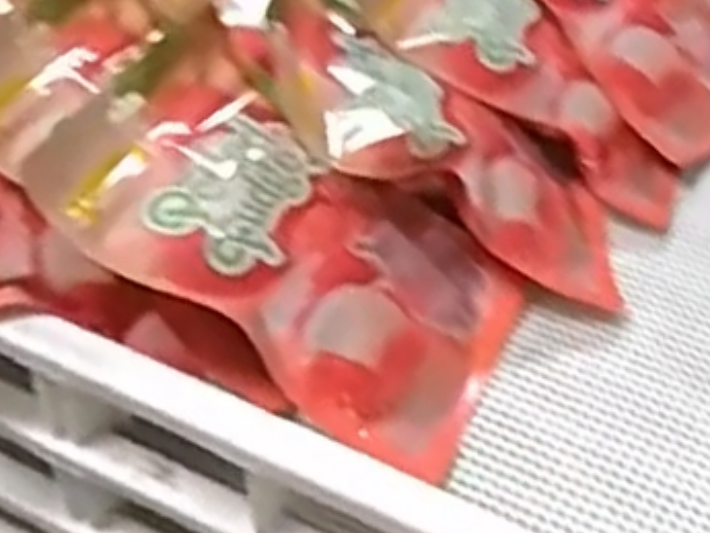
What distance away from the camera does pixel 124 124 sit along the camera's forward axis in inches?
21.73

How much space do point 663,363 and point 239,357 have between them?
0.20m

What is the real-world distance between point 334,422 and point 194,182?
0.12 m

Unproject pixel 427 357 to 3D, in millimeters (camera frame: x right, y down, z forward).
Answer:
(32, 40, 553)

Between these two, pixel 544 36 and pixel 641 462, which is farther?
pixel 544 36

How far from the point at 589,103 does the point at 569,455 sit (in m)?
0.21

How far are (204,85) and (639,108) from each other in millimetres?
253

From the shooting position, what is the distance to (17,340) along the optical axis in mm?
523

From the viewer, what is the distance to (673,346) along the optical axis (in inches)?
23.23

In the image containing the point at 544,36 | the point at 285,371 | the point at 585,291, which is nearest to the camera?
the point at 285,371

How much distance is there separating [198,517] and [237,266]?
0.11 m

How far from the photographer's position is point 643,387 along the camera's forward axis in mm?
572

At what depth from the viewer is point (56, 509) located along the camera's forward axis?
0.61 metres

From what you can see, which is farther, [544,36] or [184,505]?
[544,36]

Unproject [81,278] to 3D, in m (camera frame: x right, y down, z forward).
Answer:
(-0.117, 0.005, 0.548)

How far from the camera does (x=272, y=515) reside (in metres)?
0.52

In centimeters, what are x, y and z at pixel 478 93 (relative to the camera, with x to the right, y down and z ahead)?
(6.5, -9.1, 65.0)

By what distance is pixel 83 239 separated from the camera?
0.51m

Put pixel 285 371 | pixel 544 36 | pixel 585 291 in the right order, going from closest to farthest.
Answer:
pixel 285 371, pixel 585 291, pixel 544 36

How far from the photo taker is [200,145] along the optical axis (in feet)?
1.86

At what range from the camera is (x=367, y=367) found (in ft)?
1.77

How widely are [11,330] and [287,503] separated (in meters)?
0.13

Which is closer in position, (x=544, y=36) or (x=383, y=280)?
(x=383, y=280)
